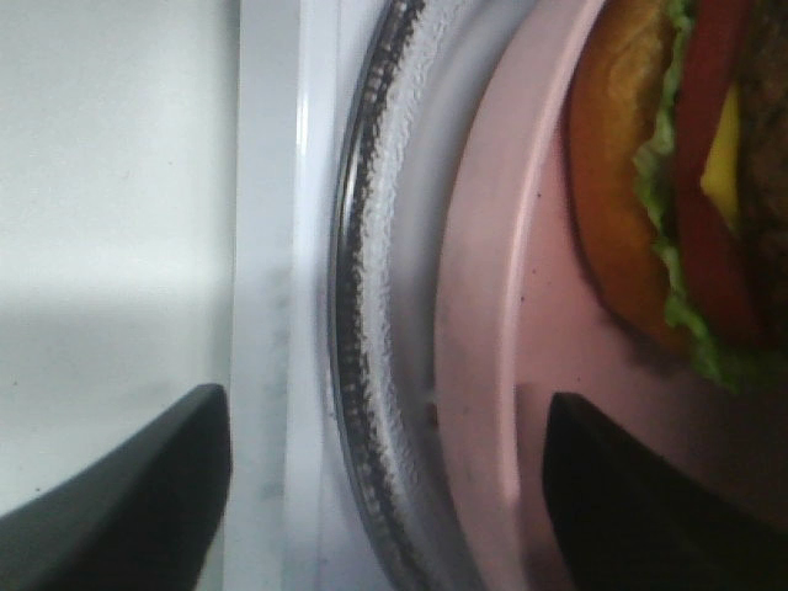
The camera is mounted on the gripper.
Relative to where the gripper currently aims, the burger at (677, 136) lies 0.05 meters to the right and 0.05 meters up.
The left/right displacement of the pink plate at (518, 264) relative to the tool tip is 0.02 meters to the right.
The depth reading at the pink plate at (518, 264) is 0.10 meters.
